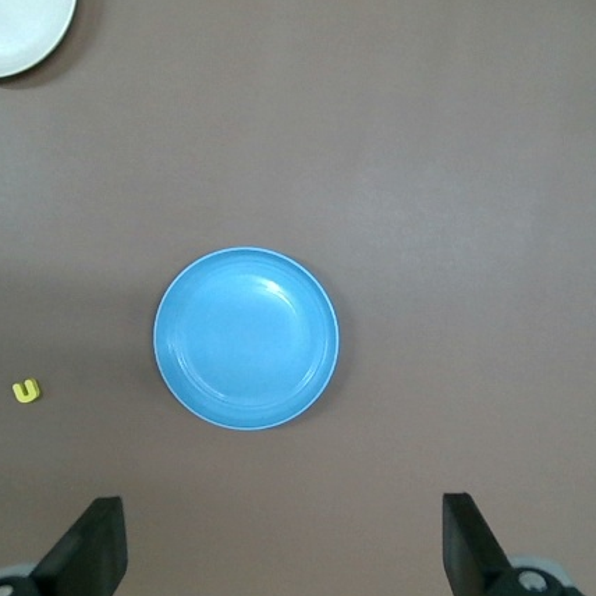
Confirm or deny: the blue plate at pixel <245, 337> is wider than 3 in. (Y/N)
Y
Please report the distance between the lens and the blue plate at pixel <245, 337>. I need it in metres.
0.59 m
